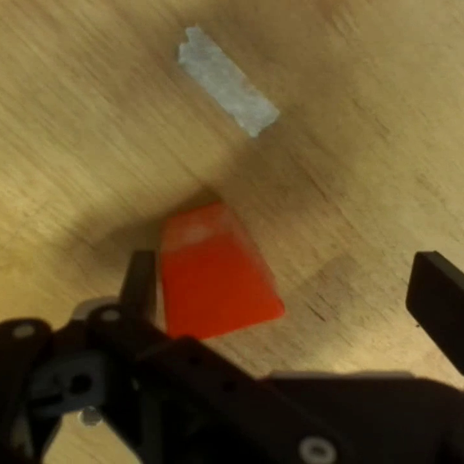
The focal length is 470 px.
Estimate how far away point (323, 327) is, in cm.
20.1
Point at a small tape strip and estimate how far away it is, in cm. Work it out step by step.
Position in the image: (229, 81)
Endpoints: (185, 41), (267, 127)
Span in pixels = √((267 − 185)² + (127 − 41)²) = 119 px
True span ≈ 4.1 cm
Distance = focal length × true span ÷ span in pixels = 470 × 4.1 ÷ 119 = 16.2 cm
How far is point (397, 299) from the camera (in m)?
0.197
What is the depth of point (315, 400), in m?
0.088
